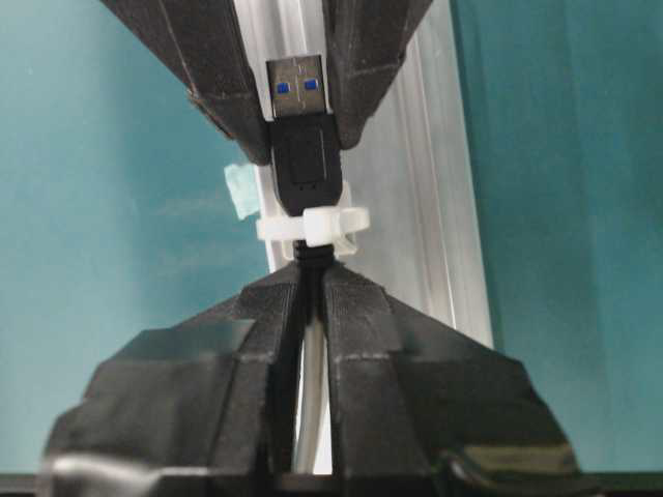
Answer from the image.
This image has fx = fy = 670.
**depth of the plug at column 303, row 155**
I'd estimate 15.3 cm.

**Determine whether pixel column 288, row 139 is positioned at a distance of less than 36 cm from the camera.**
yes

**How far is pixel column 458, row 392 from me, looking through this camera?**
Roughly 7.8 cm.

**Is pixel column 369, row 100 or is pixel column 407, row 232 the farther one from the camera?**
It's pixel column 407, row 232.

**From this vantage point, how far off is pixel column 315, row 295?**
The depth is 15.6 cm.

